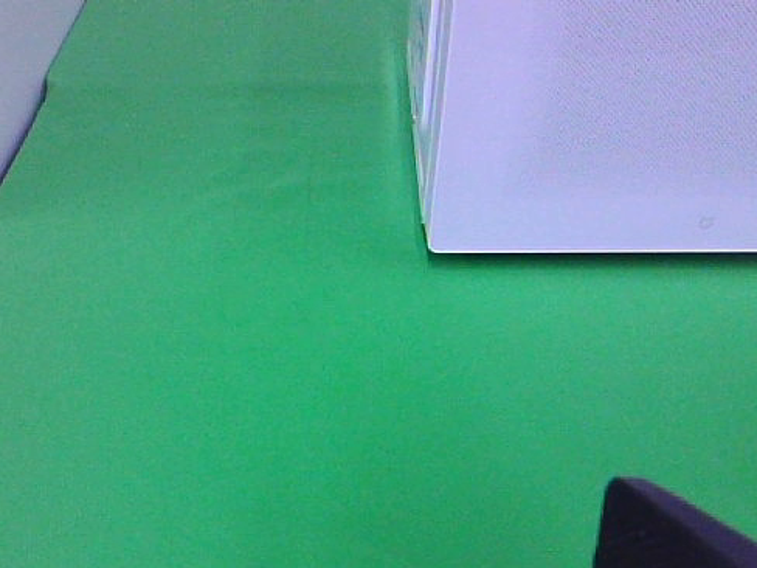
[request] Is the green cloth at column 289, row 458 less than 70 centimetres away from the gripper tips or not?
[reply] yes
